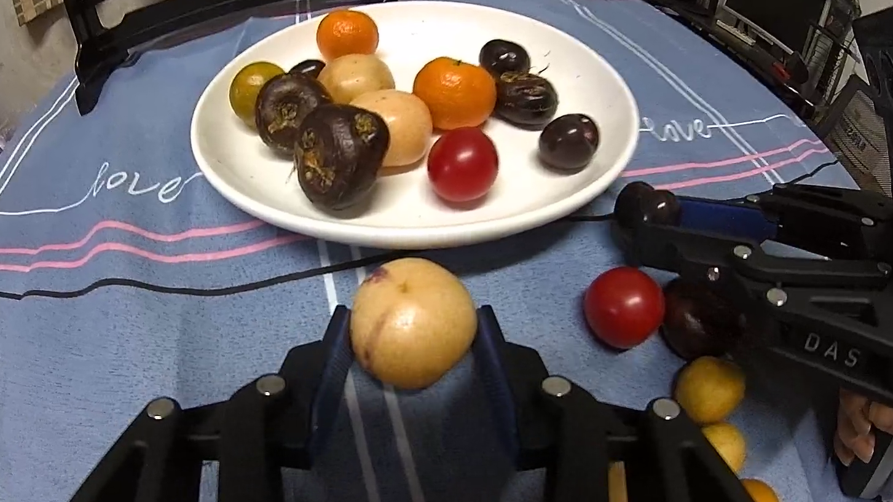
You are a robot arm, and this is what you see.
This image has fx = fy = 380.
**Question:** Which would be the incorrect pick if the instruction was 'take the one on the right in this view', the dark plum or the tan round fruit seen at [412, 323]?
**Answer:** the tan round fruit

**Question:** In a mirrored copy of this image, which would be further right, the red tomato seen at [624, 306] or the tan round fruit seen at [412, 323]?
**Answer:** the tan round fruit

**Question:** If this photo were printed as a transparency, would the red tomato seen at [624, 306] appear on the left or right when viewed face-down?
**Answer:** left

